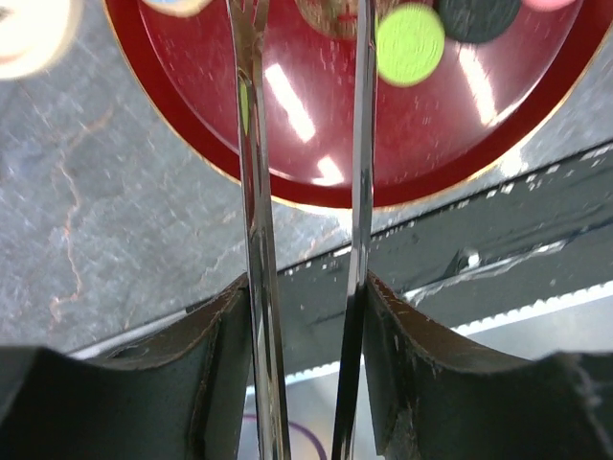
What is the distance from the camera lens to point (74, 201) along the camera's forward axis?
33.7 cm

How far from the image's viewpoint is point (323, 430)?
44.1 centimetres

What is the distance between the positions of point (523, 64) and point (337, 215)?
0.164m

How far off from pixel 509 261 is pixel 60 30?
0.373 meters

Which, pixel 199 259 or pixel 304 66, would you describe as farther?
pixel 199 259

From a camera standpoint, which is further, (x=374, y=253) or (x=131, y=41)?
(x=374, y=253)

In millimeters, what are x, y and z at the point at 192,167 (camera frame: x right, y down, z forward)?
(-98, -52, 306)

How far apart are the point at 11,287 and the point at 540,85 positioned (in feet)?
1.707

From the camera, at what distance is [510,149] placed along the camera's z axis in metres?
0.241

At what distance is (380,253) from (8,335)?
448 millimetres

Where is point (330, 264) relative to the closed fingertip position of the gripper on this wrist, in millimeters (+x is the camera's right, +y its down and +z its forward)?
(18, 9, 182)

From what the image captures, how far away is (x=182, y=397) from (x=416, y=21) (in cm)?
24.2

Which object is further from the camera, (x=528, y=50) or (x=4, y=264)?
(x=4, y=264)

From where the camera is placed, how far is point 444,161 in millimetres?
272

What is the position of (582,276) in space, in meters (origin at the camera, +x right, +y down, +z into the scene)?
(0.219, 0.037, 0.300)

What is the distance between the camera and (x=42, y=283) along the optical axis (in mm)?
391

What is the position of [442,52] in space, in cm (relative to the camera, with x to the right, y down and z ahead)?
(8.2, -11.2, 23.3)

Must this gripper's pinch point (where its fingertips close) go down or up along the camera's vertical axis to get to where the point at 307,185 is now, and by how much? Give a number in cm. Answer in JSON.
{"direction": "up", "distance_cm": 5.5}

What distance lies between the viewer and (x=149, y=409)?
5.3 centimetres

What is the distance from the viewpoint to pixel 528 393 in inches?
1.64

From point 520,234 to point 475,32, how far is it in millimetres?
156

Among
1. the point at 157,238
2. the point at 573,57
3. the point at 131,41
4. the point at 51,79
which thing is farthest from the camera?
the point at 157,238

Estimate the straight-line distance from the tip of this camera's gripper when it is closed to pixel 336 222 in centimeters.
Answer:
16.7

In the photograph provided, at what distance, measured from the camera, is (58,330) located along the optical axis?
0.422 metres

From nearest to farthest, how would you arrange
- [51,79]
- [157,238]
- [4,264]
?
[51,79], [157,238], [4,264]

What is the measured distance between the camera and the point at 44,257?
1.226ft

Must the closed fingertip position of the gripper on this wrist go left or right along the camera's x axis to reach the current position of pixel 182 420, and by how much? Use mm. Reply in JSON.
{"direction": "left", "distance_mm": 20}
